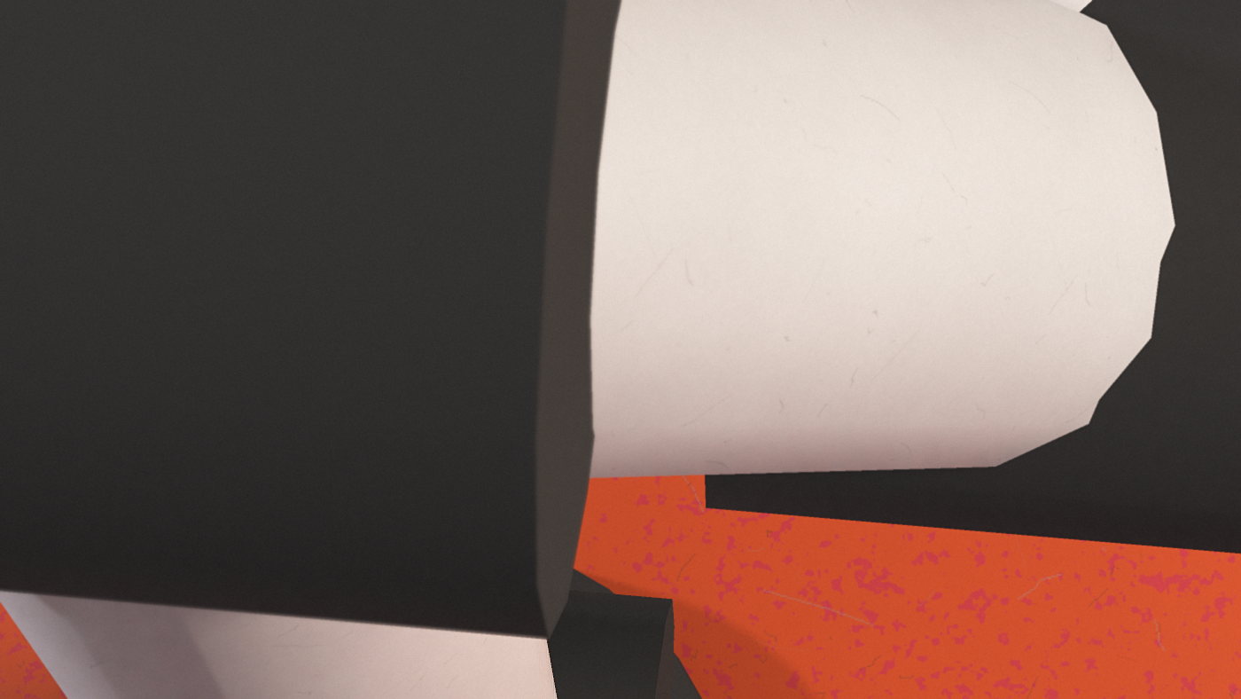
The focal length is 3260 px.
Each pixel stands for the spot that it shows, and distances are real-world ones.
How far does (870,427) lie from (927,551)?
1.126ft

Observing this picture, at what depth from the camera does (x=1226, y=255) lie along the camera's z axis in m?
0.428

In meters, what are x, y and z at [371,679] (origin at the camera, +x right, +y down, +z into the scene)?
(-0.030, 0.040, 0.398)

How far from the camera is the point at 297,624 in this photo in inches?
14.51

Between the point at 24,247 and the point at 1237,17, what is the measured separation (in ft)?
0.687

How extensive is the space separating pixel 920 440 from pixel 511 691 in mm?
81

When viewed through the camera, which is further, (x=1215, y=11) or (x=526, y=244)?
(x=1215, y=11)

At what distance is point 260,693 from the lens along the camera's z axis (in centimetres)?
38.8

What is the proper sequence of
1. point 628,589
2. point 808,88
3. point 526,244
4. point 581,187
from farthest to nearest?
point 628,589, point 808,88, point 581,187, point 526,244

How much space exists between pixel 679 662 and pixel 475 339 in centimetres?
43.8

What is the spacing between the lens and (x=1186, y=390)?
1.423ft

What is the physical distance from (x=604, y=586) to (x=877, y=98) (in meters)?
0.343

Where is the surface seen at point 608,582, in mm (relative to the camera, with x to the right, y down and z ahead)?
(-3, 53, 740)

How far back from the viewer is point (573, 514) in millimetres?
336

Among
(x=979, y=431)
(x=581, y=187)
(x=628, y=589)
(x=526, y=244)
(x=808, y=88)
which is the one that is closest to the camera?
(x=526, y=244)

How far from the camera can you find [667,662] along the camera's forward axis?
59.5 cm

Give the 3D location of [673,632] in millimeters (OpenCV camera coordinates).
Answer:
(10, 53, 608)

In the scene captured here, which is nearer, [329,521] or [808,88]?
[329,521]

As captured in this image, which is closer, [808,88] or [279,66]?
[279,66]

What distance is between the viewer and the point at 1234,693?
0.729 m

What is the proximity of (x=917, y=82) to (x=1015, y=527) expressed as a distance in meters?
0.101

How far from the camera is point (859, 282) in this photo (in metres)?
0.374

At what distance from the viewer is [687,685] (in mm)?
704
